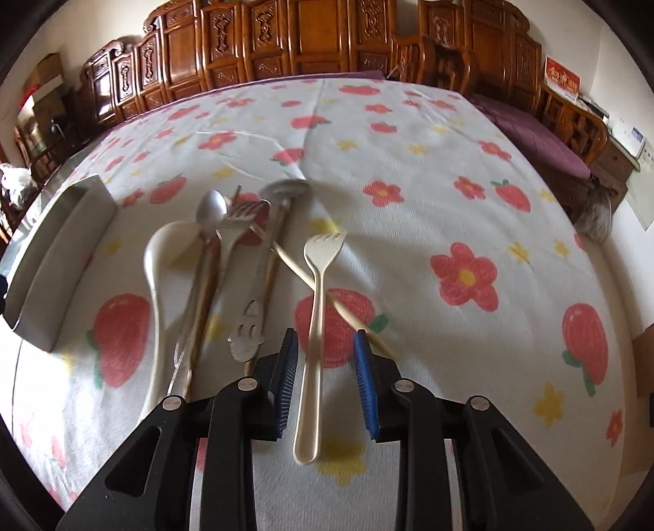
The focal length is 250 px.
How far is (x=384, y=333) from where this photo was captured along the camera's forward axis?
0.456ft

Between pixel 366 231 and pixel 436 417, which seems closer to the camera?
pixel 436 417

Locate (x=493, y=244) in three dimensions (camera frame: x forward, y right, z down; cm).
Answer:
(17.1, 13.7, -2.6)

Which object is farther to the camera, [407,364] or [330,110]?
[330,110]

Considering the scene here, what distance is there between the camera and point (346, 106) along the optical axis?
1.067ft

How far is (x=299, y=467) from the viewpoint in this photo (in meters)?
0.101

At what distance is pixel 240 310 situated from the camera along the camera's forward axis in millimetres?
150

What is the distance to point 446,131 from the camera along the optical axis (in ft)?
0.922

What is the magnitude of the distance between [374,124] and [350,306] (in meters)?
0.260

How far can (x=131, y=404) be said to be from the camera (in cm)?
11.4

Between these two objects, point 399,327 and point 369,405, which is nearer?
point 369,405

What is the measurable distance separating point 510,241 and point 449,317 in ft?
0.340

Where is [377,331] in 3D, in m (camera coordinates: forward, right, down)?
(0.140, 0.029, 0.032)

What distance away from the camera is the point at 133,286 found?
164 millimetres

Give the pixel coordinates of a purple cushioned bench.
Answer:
(543, 139)

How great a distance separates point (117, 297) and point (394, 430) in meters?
0.221

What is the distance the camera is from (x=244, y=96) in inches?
15.74

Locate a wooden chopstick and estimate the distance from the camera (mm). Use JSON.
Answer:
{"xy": [306, 277], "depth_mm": 158}

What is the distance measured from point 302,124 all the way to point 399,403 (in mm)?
329
